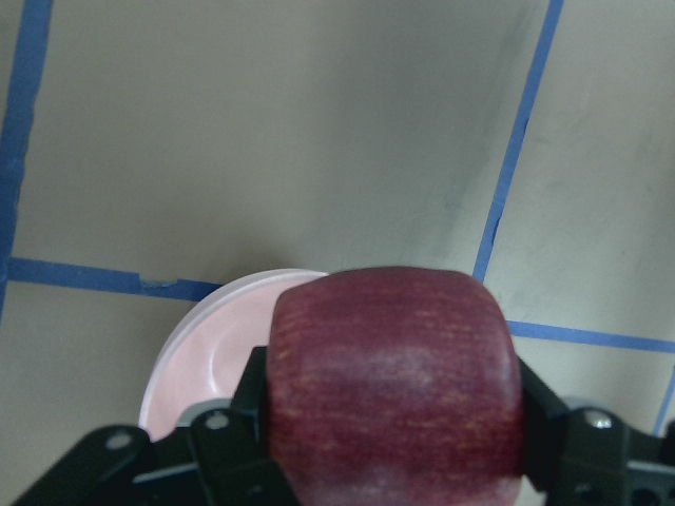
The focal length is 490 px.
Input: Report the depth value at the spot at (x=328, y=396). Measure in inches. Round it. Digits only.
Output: 5
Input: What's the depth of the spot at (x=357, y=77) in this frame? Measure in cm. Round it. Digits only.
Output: 24
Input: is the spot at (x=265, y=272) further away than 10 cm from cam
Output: Yes.
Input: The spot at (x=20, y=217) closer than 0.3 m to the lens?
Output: Yes.
